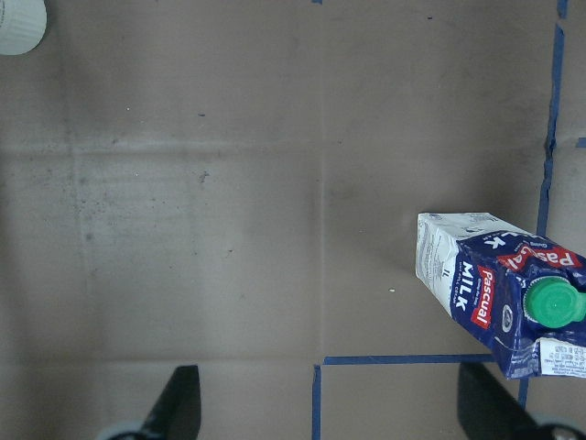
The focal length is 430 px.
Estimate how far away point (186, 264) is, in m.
0.452
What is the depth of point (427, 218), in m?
0.420
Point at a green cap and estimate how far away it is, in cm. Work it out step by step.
Pixel: (554, 302)
Edge pixels: (554, 277), (554, 327)
Size in the image = 327 − 277 = 50 px
Actual size ≈ 3.2 cm
Distance = focal length × actual size ÷ size in the image = 430 × 3.2 ÷ 50 = 27.5 cm
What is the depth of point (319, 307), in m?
0.462
